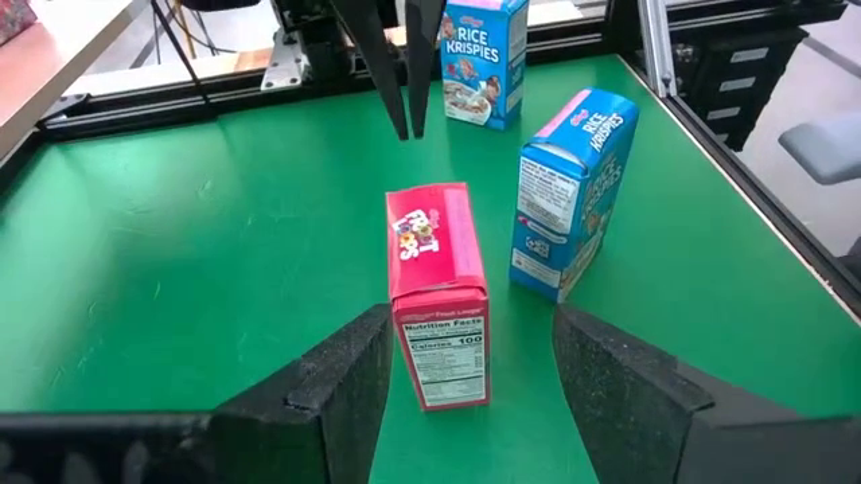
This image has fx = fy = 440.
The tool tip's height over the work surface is 17.5 cm.
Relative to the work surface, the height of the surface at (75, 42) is 14.7 cm.
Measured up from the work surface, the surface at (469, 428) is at 0.0 cm.
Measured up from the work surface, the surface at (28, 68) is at 14.7 cm.
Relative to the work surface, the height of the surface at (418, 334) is 9.9 cm.
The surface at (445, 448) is 0.0 cm above the work surface.
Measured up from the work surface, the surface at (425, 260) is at 12.6 cm.
